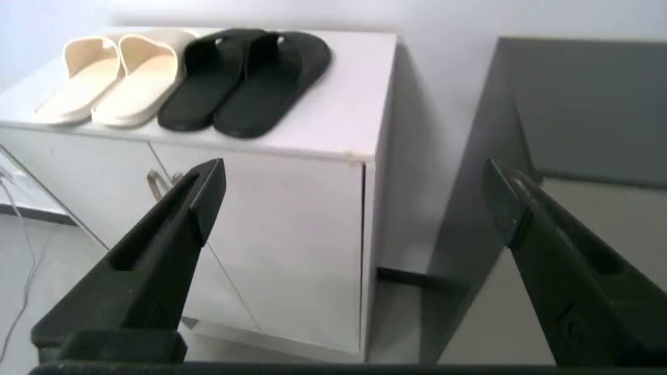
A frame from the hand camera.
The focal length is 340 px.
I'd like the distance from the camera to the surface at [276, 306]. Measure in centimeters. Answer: 75.4 cm
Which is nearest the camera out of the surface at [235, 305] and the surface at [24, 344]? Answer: The surface at [235, 305]
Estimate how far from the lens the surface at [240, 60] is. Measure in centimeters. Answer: 47.4 cm
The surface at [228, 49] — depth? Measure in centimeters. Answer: 49.4 cm
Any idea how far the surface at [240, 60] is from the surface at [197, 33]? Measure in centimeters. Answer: 15.0 cm
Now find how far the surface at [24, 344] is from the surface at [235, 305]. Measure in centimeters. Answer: 73.3 cm
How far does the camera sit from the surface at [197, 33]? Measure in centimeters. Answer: 56.1 cm
